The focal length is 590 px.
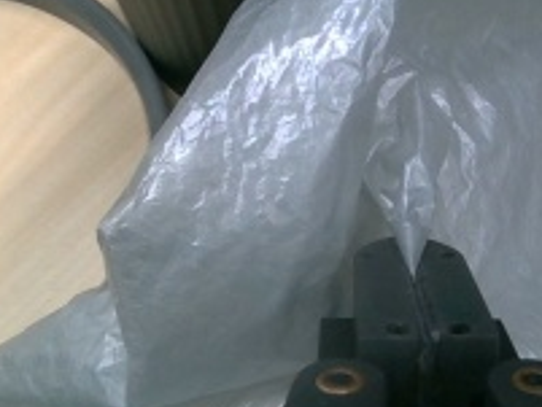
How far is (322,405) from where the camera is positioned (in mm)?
66

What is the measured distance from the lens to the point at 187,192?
0.380ft

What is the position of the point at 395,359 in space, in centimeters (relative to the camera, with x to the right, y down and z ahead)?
(1.7, 2.2, 7.9)

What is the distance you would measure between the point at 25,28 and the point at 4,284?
0.483 ft

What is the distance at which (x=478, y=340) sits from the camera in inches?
2.99

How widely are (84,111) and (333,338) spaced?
27.7 centimetres

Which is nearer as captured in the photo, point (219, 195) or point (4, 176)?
point (219, 195)

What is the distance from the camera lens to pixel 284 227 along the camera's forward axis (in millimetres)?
117

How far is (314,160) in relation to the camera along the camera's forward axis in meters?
0.115

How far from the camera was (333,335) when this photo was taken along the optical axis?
9.1 centimetres

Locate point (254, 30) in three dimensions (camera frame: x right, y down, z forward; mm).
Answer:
(-3, -35, 123)

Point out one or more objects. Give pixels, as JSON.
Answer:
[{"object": "grey plastic bag", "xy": [478, 130]}]

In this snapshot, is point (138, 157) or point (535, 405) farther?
point (138, 157)

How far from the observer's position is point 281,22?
0.402 feet

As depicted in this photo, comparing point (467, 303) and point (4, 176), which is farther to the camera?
point (4, 176)

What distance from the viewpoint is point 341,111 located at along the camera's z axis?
4.55 inches

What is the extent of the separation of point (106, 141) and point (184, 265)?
0.225m
